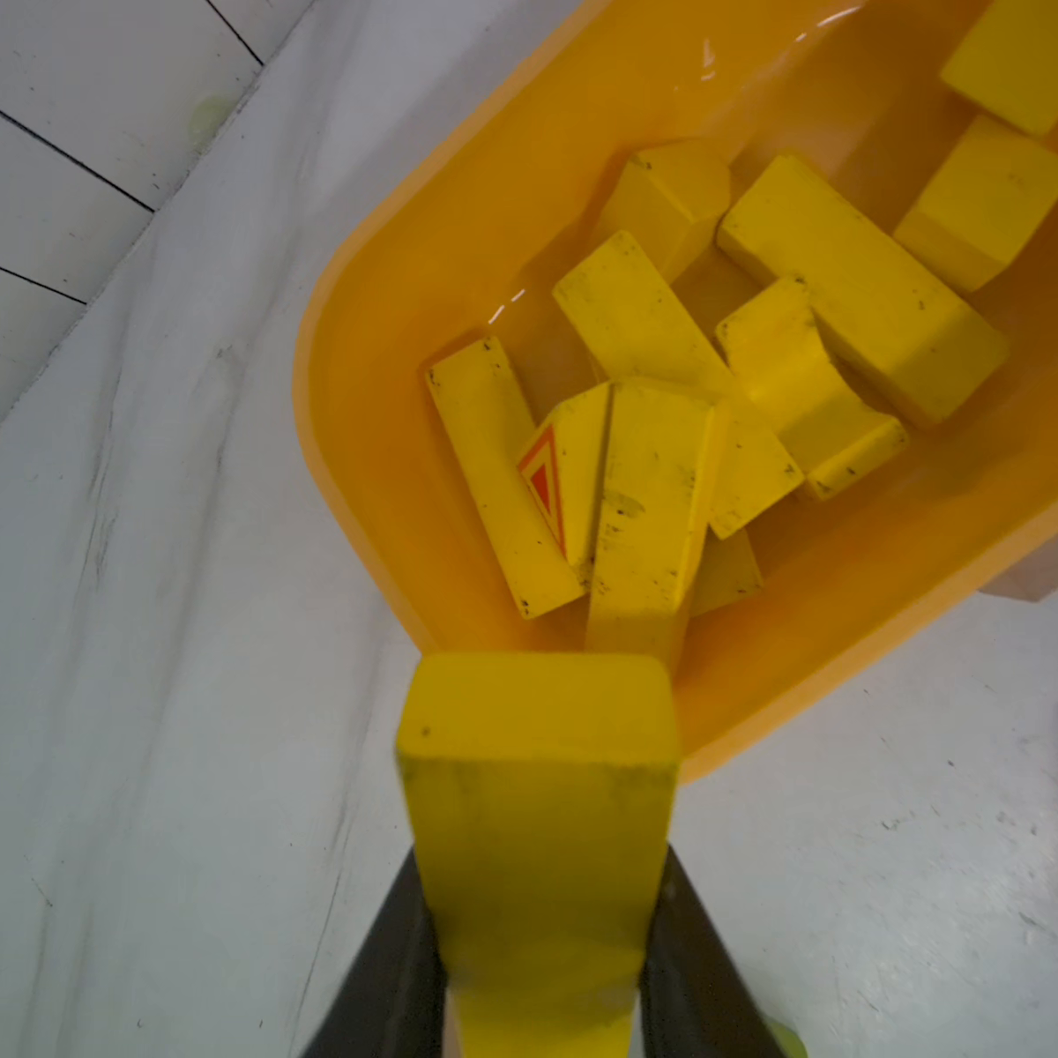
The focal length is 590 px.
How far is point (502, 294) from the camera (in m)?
0.213
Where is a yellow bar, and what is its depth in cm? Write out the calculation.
Location: (537, 825)
Edge pixels: (416, 855), (666, 855)
Span in pixels = 666 - 416 = 250 px
Actual span ≈ 2.8 cm
Depth = focal length · actual span / span in pixels = 590 · 2.8 / 250 = 6.6 cm
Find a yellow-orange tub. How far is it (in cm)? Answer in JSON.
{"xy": [389, 321], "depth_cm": 18.7}
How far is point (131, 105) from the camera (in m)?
0.232
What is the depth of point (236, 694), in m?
0.243
